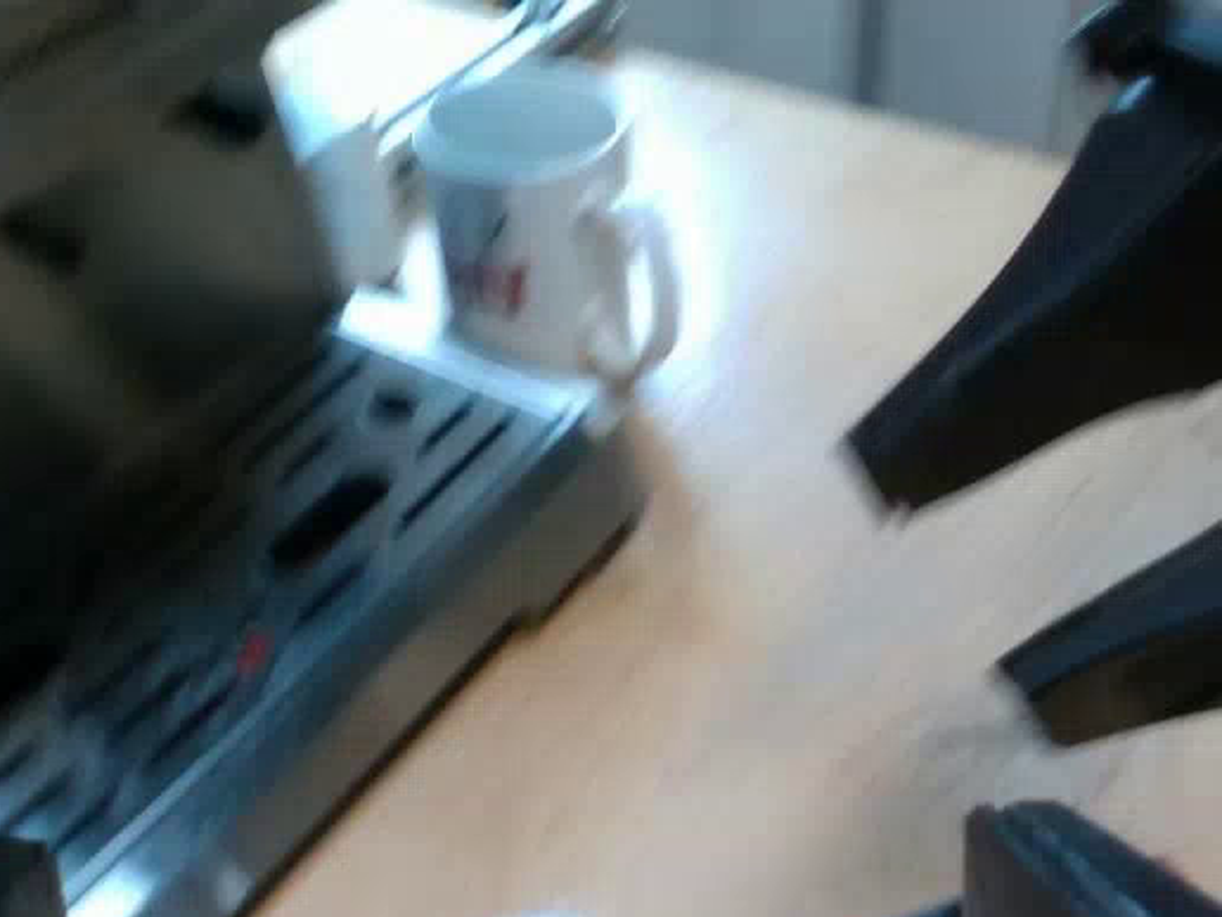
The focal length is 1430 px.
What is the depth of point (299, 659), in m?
0.412
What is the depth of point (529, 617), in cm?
48.0
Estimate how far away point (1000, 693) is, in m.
0.454
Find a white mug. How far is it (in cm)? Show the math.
Pixel: (545, 235)
Opposite edges: (514, 69), (582, 367)
Span in pixels = sqrt((582 - 514)^2 + (367 - 69)^2) = 306 px
Actual span ≈ 11.9 cm
Depth = focal length * actual span / span in pixels = 1430 * 11.9 / 306 = 55.6 cm
